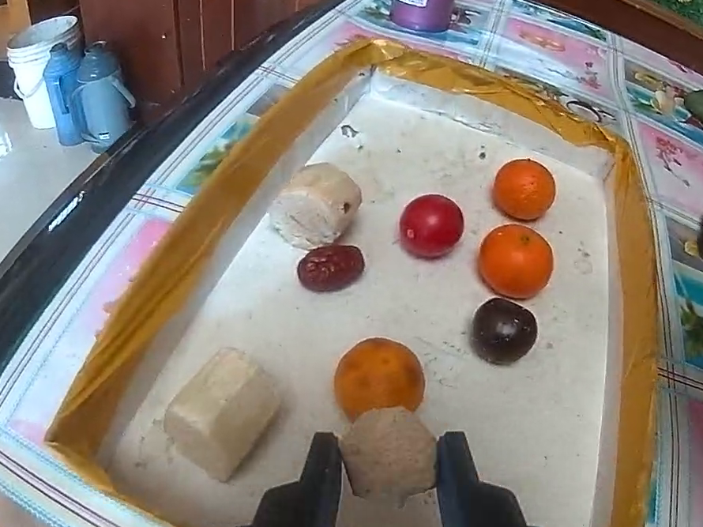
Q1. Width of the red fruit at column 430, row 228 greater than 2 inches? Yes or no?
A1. no

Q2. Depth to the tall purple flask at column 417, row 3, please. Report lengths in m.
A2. 0.395 metres

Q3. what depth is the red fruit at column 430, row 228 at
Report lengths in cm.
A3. 21.6 centimetres

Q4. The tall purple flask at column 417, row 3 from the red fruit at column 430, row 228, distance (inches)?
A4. 12.6 inches

